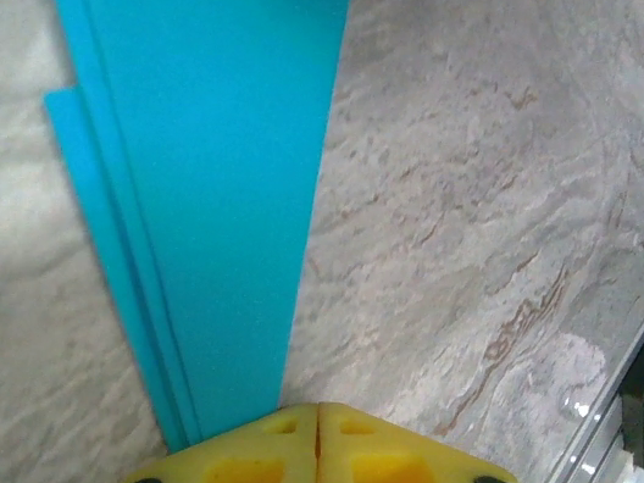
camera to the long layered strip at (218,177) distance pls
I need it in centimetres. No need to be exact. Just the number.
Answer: 7
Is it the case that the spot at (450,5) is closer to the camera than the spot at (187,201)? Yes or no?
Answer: No.
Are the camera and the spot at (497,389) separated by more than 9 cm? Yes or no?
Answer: Yes.
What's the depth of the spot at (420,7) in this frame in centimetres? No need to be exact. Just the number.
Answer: 10
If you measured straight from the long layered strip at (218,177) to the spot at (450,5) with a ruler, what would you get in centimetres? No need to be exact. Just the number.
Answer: 6
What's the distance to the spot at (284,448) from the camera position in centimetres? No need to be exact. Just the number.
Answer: 7
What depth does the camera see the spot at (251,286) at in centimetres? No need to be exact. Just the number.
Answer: 8
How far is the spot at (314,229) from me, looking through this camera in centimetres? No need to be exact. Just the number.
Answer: 9
